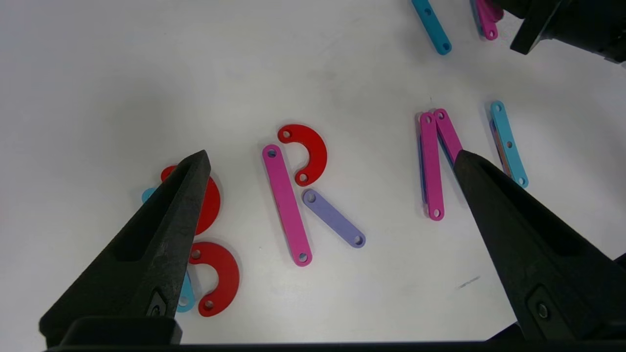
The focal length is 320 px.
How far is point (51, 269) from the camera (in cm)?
28.0
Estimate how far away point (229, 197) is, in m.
0.325
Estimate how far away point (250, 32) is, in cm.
35.0
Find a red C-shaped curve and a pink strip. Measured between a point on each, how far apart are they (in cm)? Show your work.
Red C-shaped curve: at (299, 133), depth ≈ 34.6 cm
Pink strip: at (272, 154), depth ≈ 33.7 cm
Gap in the image plane ≈ 3.6 cm
Depth gap = 34.6 - 33.7 = 0.9 cm
Straight-line distance = √(gap in the image plane² + depth gap²) = √(3.6² + 0.9²) = 3.7 cm
